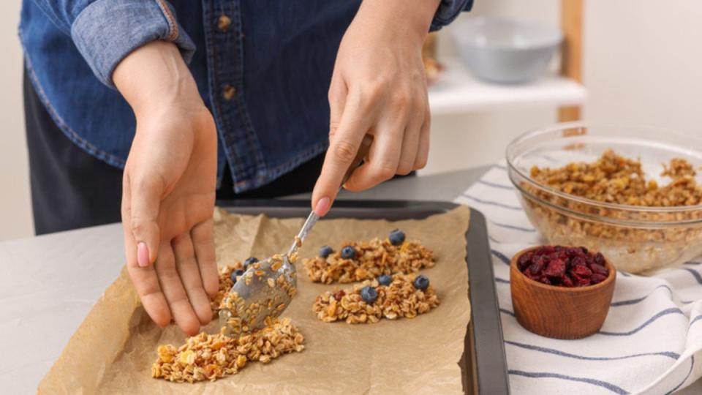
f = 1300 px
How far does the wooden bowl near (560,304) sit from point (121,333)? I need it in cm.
36.5
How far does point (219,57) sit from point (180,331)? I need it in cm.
31.1
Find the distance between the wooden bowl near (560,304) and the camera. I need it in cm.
107.2
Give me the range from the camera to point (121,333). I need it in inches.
42.7
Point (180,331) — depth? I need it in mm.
1111
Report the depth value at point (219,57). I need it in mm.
1290
